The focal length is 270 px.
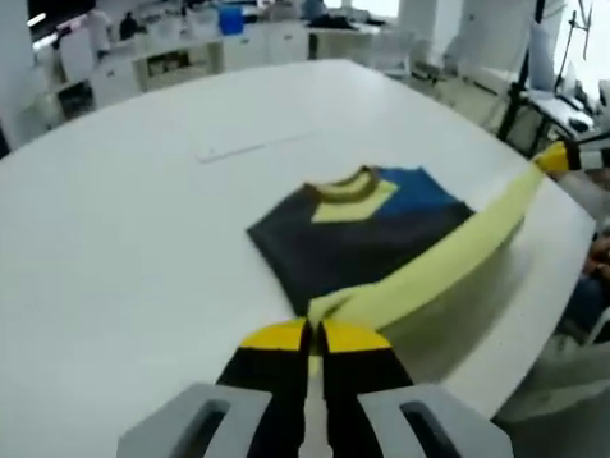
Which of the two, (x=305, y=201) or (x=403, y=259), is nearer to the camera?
(x=403, y=259)

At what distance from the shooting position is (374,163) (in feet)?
1.586

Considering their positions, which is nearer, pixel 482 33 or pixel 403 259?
pixel 403 259

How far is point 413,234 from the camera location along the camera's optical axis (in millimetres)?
352

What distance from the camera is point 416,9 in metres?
2.939

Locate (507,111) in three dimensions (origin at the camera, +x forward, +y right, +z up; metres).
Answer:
(0.713, 0.731, 0.405)

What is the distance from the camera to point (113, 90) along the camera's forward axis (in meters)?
1.554

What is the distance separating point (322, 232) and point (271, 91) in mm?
577

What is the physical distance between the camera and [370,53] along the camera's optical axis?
7.048 ft

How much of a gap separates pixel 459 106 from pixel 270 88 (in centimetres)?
299.8

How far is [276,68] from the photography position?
929mm

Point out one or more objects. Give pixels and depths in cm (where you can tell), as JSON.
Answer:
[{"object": "yellow strip", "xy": [454, 264]}, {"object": "white round tabletop", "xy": [83, 251], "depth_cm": 32.5}]

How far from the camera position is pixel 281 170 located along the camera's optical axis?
0.463m

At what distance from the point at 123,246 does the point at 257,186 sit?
0.773 ft

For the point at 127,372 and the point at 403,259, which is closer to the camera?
the point at 127,372

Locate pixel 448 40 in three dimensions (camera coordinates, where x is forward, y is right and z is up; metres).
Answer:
(3.020, 2.225, 2.870)

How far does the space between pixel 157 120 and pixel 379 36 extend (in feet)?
7.487

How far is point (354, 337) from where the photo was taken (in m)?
0.099
